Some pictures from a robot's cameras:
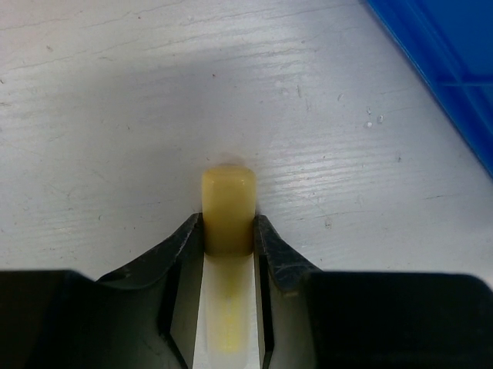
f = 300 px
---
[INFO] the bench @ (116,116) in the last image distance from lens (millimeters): 132
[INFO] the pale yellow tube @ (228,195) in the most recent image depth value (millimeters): 129
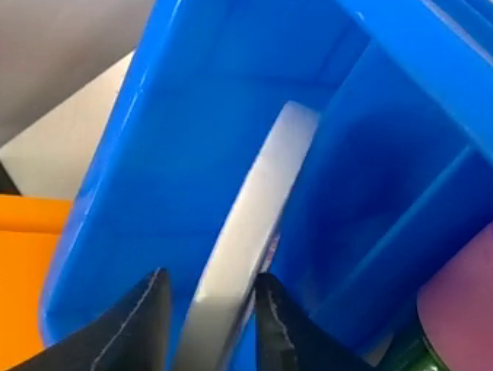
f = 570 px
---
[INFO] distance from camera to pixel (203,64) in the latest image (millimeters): 173
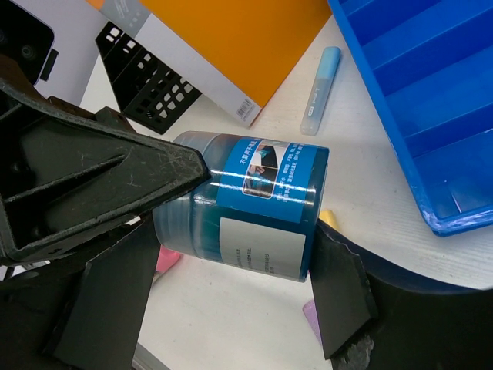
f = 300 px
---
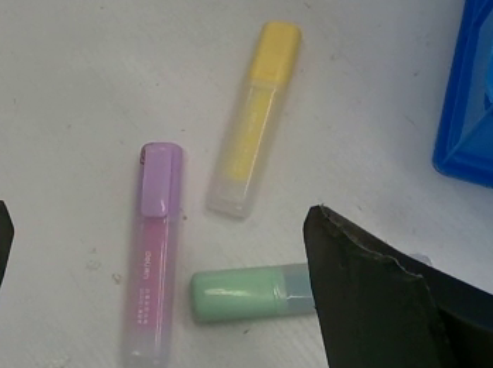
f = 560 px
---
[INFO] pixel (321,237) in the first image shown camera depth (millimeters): 158
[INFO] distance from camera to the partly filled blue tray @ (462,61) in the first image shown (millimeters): 108
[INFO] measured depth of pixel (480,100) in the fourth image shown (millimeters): 263
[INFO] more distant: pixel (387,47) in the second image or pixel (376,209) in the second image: pixel (376,209) in the second image
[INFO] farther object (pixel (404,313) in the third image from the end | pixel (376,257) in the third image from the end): pixel (404,313) in the third image from the end
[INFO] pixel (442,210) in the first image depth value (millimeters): 158
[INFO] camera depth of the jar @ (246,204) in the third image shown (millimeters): 119
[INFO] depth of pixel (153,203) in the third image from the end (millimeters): 210
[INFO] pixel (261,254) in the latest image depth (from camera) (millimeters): 293
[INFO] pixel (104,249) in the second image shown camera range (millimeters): 217
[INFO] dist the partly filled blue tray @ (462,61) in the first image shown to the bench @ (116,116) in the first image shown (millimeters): 137
